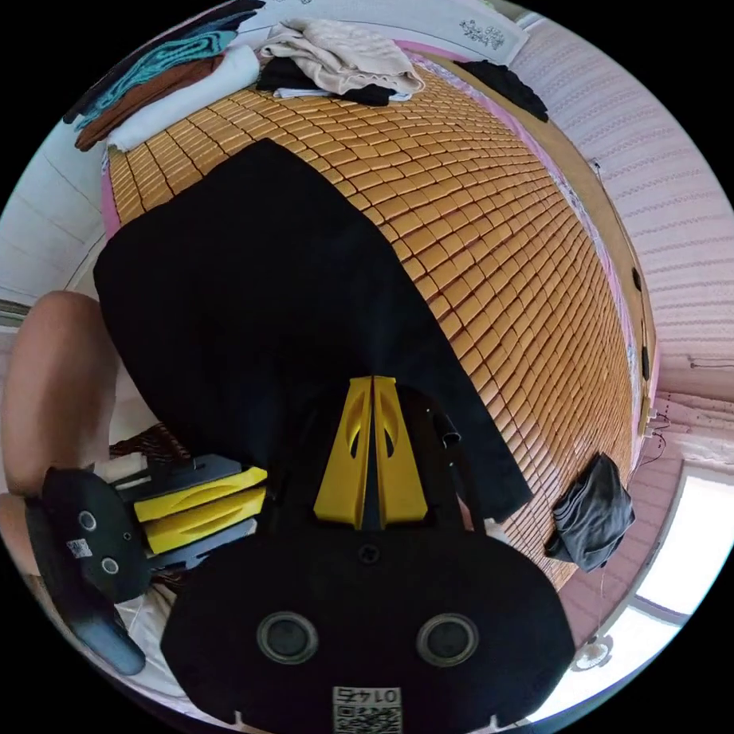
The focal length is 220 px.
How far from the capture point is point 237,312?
162mm

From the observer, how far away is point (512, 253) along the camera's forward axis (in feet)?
0.93

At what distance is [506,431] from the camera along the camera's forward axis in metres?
0.27

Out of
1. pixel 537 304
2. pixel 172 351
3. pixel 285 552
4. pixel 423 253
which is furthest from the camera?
pixel 537 304

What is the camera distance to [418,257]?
0.23m

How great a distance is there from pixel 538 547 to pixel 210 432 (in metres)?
0.64

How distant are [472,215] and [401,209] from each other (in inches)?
4.76

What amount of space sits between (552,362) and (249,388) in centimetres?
44.1

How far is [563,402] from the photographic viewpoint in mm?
314

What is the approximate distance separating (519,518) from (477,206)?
514mm

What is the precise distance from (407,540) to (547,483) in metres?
0.44

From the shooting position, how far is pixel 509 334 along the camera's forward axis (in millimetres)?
274

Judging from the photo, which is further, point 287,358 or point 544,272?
point 544,272

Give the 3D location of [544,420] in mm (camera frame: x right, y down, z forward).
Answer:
(298, 86, 297)

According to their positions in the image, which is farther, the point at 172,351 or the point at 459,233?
the point at 459,233

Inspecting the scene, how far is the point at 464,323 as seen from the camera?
9.75 inches

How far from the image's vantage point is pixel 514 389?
273 mm

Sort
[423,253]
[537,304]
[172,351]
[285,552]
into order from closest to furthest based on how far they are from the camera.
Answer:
[285,552] → [172,351] → [423,253] → [537,304]

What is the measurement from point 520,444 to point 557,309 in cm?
25.5

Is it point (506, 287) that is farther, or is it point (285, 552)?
point (506, 287)

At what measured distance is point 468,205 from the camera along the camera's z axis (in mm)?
261

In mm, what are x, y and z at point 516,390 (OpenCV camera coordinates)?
(213, 32, 276)

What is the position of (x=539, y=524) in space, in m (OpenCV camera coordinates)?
(0.353, 0.314, 0.300)
